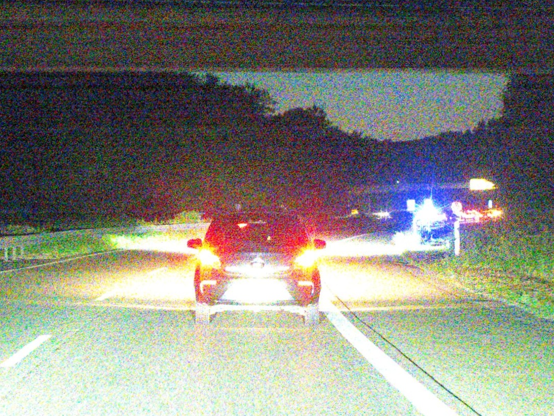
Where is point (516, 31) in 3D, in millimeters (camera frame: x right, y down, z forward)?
(6860, -5021, 51044)

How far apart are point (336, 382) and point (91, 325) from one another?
24.0 feet

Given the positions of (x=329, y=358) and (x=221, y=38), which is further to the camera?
(x=221, y=38)

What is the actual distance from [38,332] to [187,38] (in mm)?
27269

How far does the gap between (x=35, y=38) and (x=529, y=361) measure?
1157 inches

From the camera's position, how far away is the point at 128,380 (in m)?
15.4

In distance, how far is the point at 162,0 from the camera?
184ft

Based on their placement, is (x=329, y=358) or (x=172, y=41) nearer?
(x=329, y=358)

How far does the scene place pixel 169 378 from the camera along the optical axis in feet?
51.3

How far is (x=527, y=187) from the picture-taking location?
213 feet

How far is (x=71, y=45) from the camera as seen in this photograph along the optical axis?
45792 mm

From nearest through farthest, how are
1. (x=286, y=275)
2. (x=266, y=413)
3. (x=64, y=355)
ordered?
(x=266, y=413) → (x=64, y=355) → (x=286, y=275)

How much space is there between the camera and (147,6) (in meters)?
45.0

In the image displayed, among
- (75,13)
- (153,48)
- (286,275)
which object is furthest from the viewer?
(153,48)

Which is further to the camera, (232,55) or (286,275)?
(232,55)

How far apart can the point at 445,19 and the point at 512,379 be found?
1331 inches

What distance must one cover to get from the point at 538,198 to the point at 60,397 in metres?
52.0

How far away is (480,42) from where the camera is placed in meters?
51.3

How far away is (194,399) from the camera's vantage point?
1390cm

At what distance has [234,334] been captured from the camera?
20.6 m

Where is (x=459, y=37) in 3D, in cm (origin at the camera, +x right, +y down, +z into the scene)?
(522, -484, 5097)

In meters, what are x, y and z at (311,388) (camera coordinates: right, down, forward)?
(0.29, 1.51, 14.90)

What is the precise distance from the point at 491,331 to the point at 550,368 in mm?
4989
